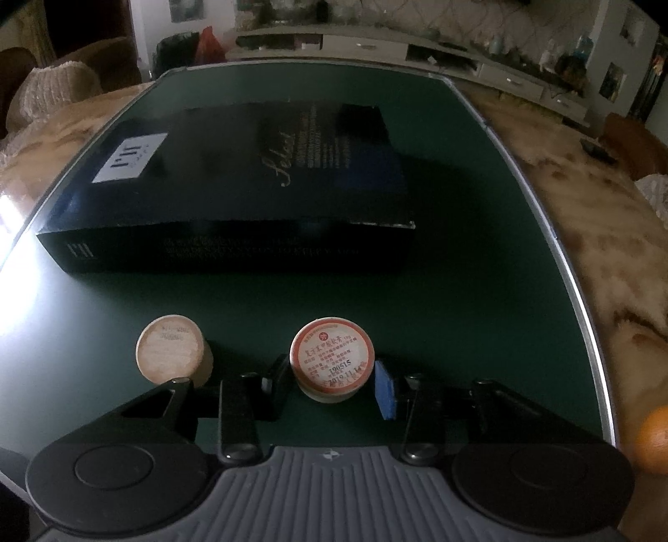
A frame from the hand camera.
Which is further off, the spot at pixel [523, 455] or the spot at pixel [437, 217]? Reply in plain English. The spot at pixel [437, 217] is further.
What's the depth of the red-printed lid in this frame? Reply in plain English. 134 mm from the camera.
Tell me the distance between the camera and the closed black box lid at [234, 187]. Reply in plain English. 175 mm.
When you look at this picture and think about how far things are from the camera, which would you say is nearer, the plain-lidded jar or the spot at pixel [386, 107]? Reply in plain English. The plain-lidded jar is the nearer one.
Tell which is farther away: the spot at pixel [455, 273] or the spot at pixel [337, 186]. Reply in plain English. Farther: the spot at pixel [455, 273]
